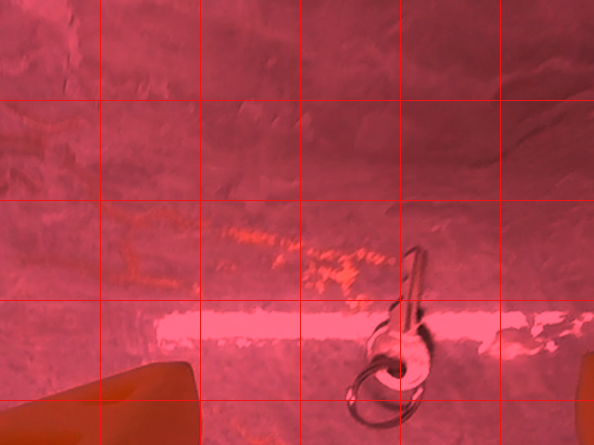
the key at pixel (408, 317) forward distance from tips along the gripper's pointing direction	3.8cm.
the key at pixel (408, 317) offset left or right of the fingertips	Right by 0.5cm.
